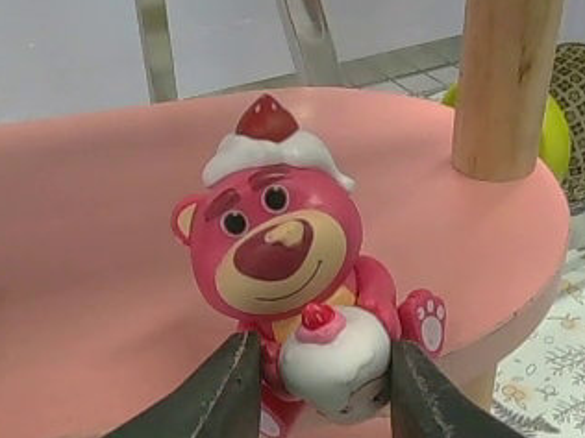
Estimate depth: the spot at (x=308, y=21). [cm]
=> Roughly 34.5 cm
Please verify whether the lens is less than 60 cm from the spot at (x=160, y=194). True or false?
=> True
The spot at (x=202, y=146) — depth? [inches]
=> Roughly 10.9 in
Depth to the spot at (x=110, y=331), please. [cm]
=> Roughly 19.0 cm
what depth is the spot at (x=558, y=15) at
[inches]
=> Roughly 8.7 in
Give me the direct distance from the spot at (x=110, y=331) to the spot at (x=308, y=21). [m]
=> Roughly 0.204 m
